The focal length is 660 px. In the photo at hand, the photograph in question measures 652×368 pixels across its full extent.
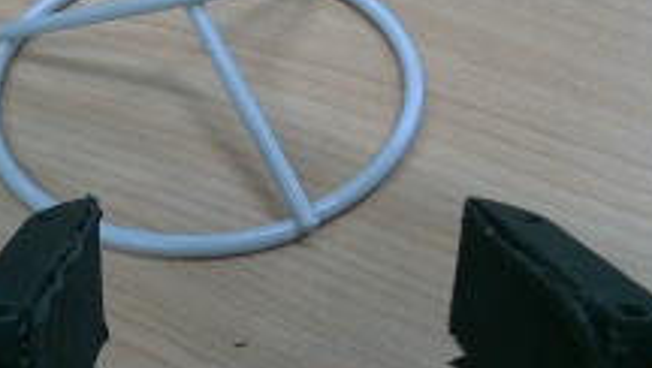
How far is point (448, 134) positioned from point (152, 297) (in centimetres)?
9.8

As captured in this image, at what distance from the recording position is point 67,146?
18.3cm

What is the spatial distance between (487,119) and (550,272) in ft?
0.411

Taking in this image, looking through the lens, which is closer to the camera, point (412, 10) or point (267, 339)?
point (267, 339)

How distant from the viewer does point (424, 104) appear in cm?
20.2

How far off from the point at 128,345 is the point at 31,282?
0.081 m

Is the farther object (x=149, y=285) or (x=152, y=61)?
(x=152, y=61)

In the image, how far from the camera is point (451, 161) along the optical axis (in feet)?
0.632

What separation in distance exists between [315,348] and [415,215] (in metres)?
0.048

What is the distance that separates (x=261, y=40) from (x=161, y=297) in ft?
0.333

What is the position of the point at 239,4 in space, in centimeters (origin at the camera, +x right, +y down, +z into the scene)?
(-3.1, -6.4, 23.3)

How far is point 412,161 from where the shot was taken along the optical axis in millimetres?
191

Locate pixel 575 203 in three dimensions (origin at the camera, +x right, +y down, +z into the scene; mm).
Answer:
(65, 5, 187)

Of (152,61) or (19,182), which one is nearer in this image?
(19,182)

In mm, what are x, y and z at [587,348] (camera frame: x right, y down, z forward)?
(28, 18, 76)

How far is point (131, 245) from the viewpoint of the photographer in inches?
6.31

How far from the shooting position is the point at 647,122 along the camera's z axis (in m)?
0.210

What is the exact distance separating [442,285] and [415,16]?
0.354 feet

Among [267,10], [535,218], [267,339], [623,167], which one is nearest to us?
[535,218]

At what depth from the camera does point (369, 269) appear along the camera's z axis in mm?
166

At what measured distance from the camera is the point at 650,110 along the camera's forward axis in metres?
0.214

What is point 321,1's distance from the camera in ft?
0.779

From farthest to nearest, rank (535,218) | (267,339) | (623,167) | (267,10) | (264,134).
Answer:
(267,10) > (623,167) > (264,134) > (267,339) > (535,218)
